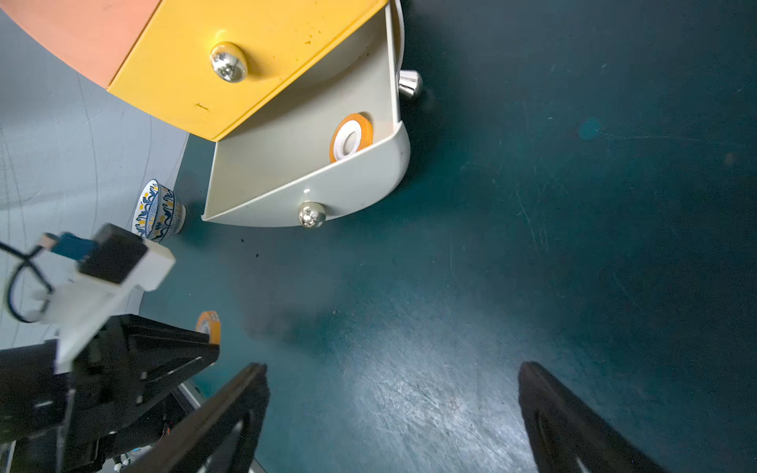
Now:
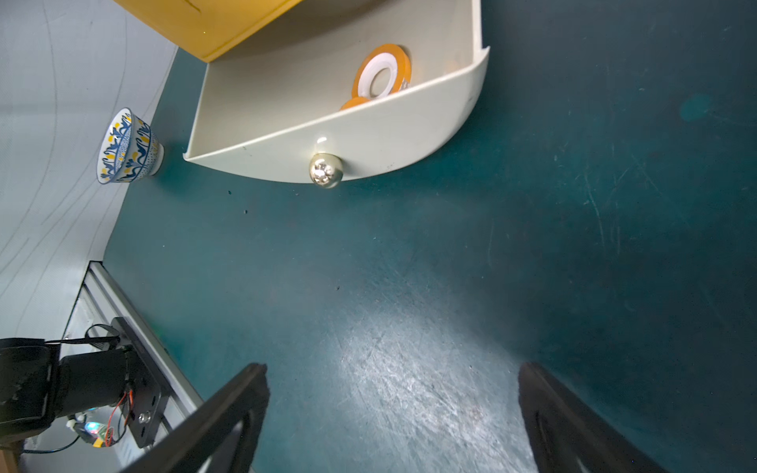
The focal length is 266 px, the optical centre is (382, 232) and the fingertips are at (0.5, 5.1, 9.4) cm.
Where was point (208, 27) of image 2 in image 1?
[213, 120]
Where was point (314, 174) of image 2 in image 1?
[302, 219]
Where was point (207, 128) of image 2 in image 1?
[218, 191]
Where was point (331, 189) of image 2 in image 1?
[320, 228]
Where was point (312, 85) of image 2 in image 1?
[300, 144]
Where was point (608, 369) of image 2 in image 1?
[550, 349]
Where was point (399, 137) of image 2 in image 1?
[363, 183]
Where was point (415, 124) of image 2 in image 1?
[368, 174]
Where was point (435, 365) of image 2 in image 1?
[418, 367]
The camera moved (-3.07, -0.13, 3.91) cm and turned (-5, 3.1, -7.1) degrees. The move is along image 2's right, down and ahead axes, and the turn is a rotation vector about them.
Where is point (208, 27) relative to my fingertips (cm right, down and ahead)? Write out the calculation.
In image 1: (213, 120)
Lens distortion: small, but non-square pixels can throw off triangulation
Estimated depth ≈ 18.6 cm
Right of the camera ≈ -12.2 cm
Down from the camera ≈ -13.5 cm
Offset = (right, down, depth) − fingertips = (-12.2, -13.5, 18.6) − (0.5, 5.1, 9.4) = (-12.7, -18.6, 9.2) cm
Between the fingers? no
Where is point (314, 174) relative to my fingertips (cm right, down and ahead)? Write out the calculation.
In image 1: (302, 219)
Lens distortion: small
Without the rotation = (302, 219) rotated by (5, -3.1, 7.1) degrees = (289, 184)
Shift in x = 289 − 314 = -25 px
Pixels from centre = 289 − 382 = -93 px
Depth = (focal length × move right − pixels from centre × move ahead) / shift = (266 × (-3.07) − (-93) × 3.91) / (-25) = (-816.62 − (-363.63)) / (-25) = -452.99 / (-25) = 18.1 cm
Right of the camera ≈ -4.6 cm
Down from the camera ≈ -3.7 cm
Offset = (right, down, depth) − fingertips = (-4.6, -3.7, 18.1) − (0.5, 5.1, 9.4) = (-5.1, -8.8, 8.7) cm
Between the fingers? no
